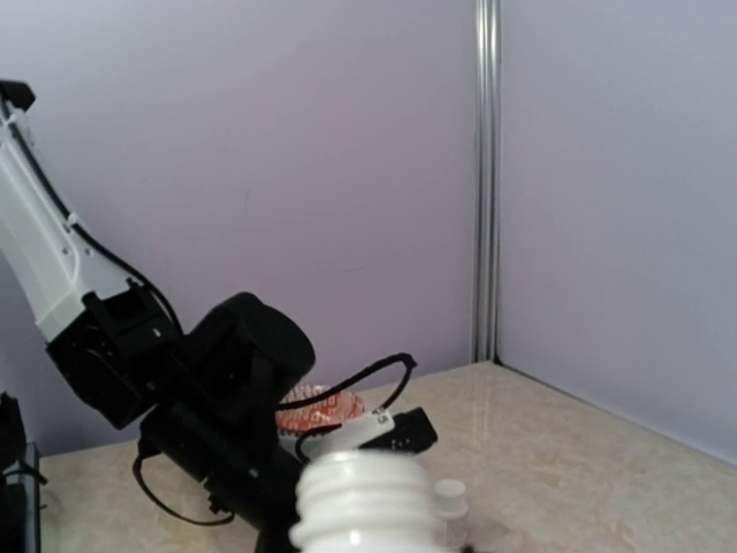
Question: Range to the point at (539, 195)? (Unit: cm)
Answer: From where the picture was taken, the point at (539, 195) is about 89.8 centimetres away.

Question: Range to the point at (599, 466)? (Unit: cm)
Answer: From where the picture was taken, the point at (599, 466) is about 63.1 centimetres away.

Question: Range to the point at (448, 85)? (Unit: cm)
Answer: From where the picture was taken, the point at (448, 85) is about 92.4 centimetres away.

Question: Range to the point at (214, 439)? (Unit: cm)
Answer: From where the picture was taken, the point at (214, 439) is about 36.3 centimetres away.

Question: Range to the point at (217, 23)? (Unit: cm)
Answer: From where the picture was taken, the point at (217, 23) is about 72.0 centimetres away.

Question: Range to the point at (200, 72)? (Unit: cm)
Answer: From where the picture was taken, the point at (200, 72) is about 72.3 centimetres away.

